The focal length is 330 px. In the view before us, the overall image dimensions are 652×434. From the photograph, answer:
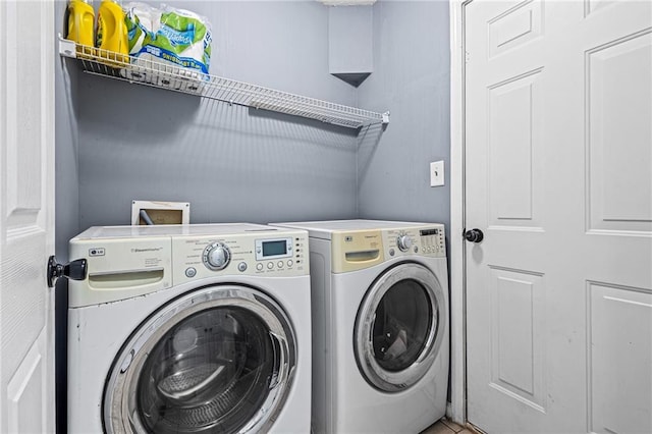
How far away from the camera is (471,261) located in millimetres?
1551

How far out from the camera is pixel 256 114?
192 cm

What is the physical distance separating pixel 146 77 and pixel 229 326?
117 cm

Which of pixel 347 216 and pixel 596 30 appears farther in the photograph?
pixel 347 216

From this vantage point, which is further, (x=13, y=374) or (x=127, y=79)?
(x=127, y=79)

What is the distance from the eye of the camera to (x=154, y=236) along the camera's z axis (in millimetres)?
999

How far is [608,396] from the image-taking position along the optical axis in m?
1.13

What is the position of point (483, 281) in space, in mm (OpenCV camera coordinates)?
(706, 290, 1500)

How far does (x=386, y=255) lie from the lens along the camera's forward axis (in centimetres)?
138

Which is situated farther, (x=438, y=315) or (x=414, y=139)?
(x=414, y=139)

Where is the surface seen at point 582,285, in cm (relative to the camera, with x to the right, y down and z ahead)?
(91, 24, 118)

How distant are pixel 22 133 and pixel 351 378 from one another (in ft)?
3.95

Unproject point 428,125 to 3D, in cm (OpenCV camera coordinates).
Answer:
(55, -49, 178)

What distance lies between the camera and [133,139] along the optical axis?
1.59 meters

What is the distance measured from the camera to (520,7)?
4.46ft

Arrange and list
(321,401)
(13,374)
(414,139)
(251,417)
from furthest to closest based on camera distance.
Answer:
1. (414,139)
2. (321,401)
3. (251,417)
4. (13,374)

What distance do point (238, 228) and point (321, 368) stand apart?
2.16 ft

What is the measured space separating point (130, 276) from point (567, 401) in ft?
5.09

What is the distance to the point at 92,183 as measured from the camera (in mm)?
1493

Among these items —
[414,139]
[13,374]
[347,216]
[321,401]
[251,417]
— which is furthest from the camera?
[347,216]

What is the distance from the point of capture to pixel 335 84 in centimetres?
224

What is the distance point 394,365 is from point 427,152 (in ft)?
3.52

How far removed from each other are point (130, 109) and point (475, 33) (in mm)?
1642
